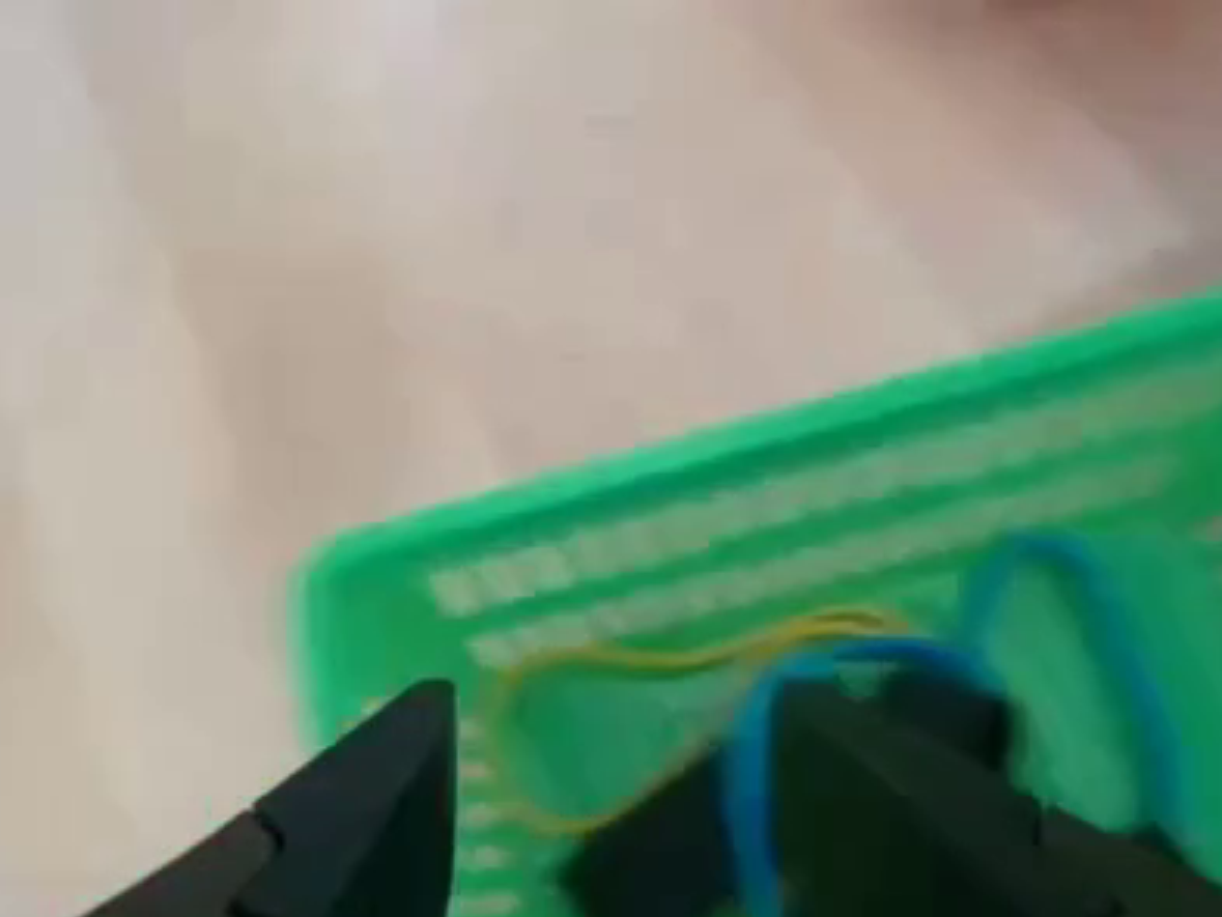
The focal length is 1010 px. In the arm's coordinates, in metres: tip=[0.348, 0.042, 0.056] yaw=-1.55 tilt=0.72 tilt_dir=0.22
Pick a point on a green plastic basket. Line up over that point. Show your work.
Green plastic basket: at (474, 576)
Where the gripper would land: (657, 784)
Offset right in the image ≈ -0.023 m
Offset up in the image ≈ 0.027 m
Image right, in the arm's axes = (cos(yaw), sin(yaw)) = (cos(-1.55), sin(-1.55)) = (0.021, -1.000)
Image up, in the arm's axes = (-sin(yaw), cos(yaw)) = (1.000, 0.021)
Move = offset right × image right + offset up × image up = -0.023 × (0.021, -1.000) + 0.027 × (1.000, 0.021) = (0.027, 0.024) m
Target = tip + move = (0.348, 0.042) + (0.027, 0.024) = (0.375, 0.066) m
Length of the move = √(0.027² + 0.024²) = 0.036 m
Already lined up (within 0.02 m)? 0.036 ≥ 0.02, so no
